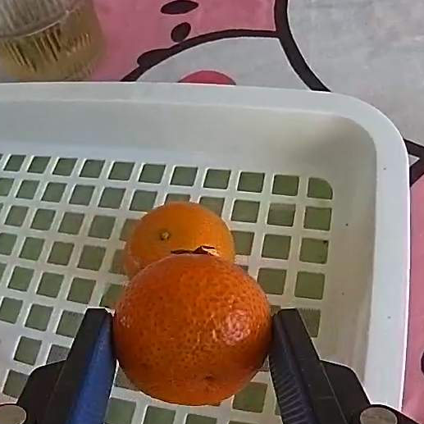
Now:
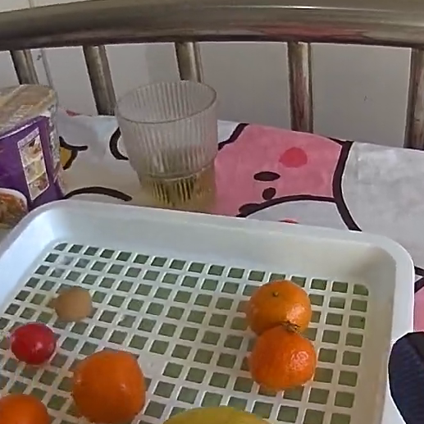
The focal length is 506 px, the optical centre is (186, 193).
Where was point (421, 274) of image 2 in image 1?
[417, 154]
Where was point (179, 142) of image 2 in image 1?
out of view
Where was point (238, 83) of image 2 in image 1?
out of view
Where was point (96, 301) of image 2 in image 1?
out of view
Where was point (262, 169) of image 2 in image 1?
out of view
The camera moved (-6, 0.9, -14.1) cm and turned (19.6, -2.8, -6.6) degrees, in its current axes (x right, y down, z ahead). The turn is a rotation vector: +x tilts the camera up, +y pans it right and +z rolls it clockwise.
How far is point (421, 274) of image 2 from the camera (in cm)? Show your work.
Same point in image 1: (417, 154)
Lens distortion: too large to triangulate
Estimated depth ≈ 35.4 cm
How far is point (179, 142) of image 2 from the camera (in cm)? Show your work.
Same point in image 1: out of view, so can't triangulate
Estimated depth ≈ 40.4 cm
